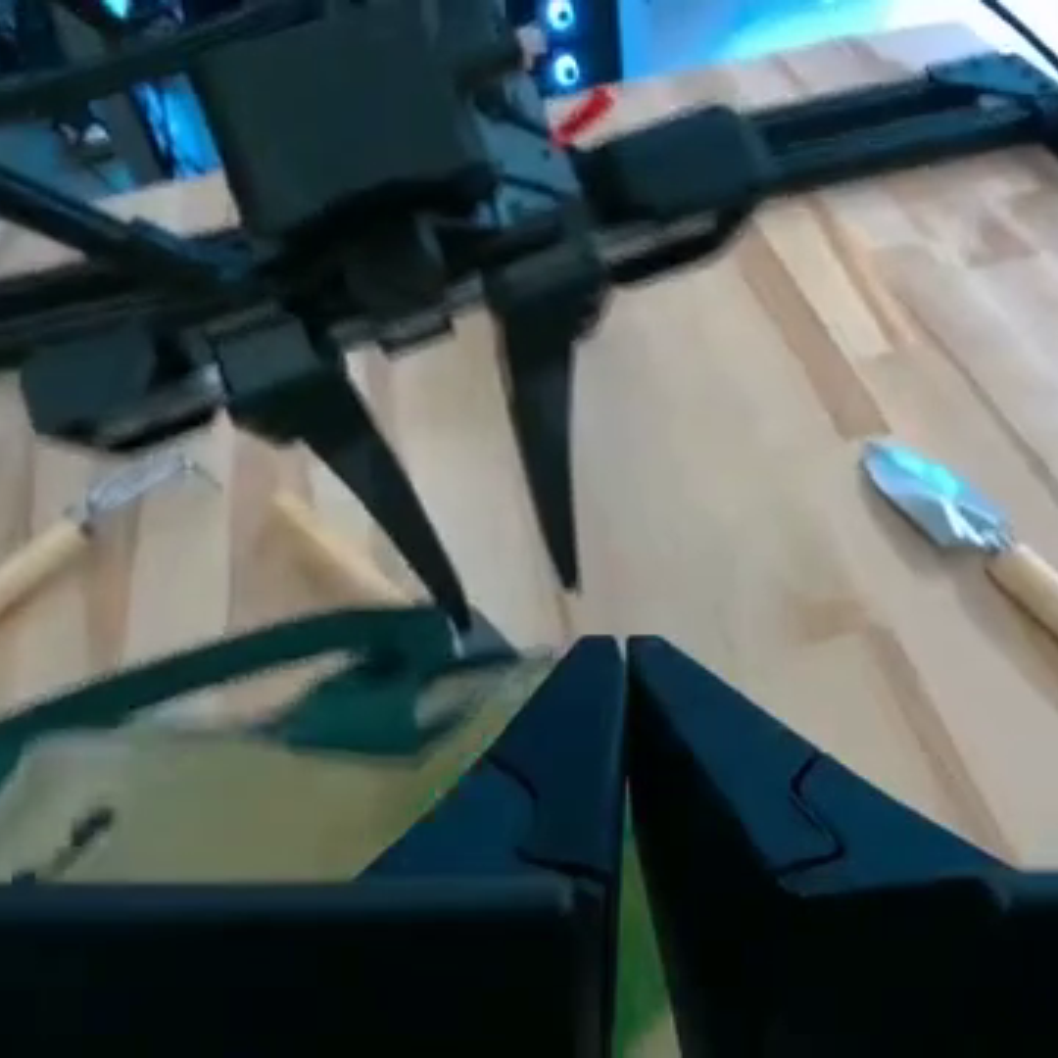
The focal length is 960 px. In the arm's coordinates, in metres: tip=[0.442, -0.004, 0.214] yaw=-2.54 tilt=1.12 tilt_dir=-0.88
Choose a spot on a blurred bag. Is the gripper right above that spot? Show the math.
Blurred bag: pixel (171, 768)
Going straight down, the gripper lands: below the image
Error right in the image ~ -0.106 m
Error up in the image ~ 0.041 m
Image right, in the arm's axes = (cos(yaw), sin(yaw)) = (cos(-2.54), sin(-2.54)) = (-0.824, -0.566)
Image up, in the arm's axes = (-sin(yaw), cos(yaw)) = (0.566, -0.824)
Move = error right * image right + error up * image up = -0.106 * (-0.824, -0.566) + 0.041 * (0.566, -0.824) = (0.111, 0.026) m
Goal = tip + move = (0.442, -0.004) + (0.111, 0.026) = (0.553, 0.022) m
Length of the move = sqrt(0.111**2 + 0.026**2) = 0.114 m
Lined up (within 0.02 m)? 0.114 >= 0.02, so no
